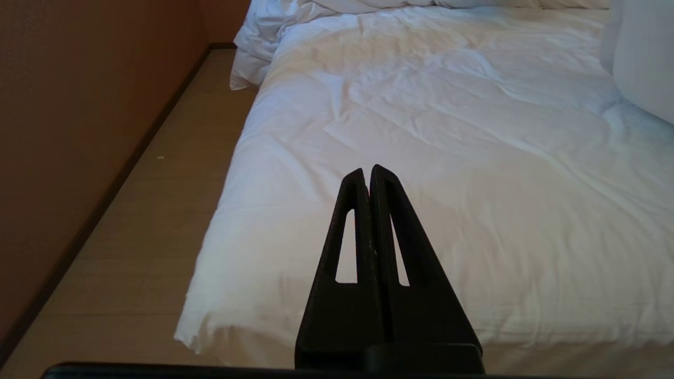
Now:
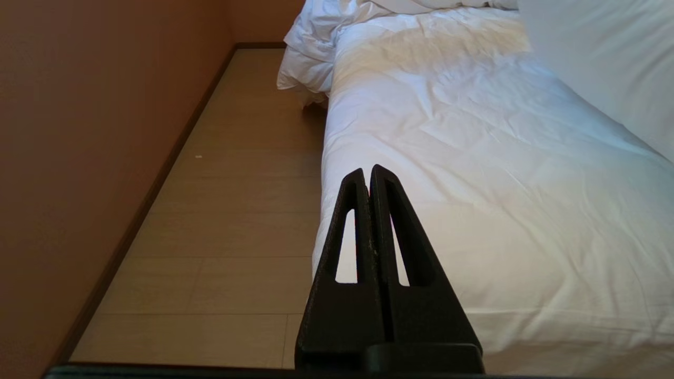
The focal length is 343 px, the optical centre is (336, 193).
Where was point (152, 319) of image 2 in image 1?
[94, 319]
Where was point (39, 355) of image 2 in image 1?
out of view
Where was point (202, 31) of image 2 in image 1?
[170, 32]
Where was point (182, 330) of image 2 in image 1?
[122, 330]
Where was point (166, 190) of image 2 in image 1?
[124, 191]
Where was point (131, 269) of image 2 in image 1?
[80, 270]
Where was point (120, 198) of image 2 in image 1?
[71, 199]
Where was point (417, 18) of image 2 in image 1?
[359, 17]
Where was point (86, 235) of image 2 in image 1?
[28, 236]
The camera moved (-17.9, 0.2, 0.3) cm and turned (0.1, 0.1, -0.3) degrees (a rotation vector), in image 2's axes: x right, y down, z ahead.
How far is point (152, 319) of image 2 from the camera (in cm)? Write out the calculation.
Same point in image 1: (94, 319)
Lens distortion: small
Corrected for the turn = (94, 319) rotated by (-0.1, -0.1, 0.3) degrees = (92, 319)
Parallax in x = 92 − 152 = -60 px
Pixels from centre = 92 − 336 = -244 px
Depth = (focal length × move right − pixels from centre × move ahead) / parallax = (343 × (-17.9) − (-244) × 0.3) / (-60) = (-6139.7 − (-73.2)) / (-60) = -6066.5 / (-60) = 101.1 cm
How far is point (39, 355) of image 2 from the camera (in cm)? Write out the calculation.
Same point in image 1: out of view, so can't triangulate
Depth by eye ≈ 84.6 cm
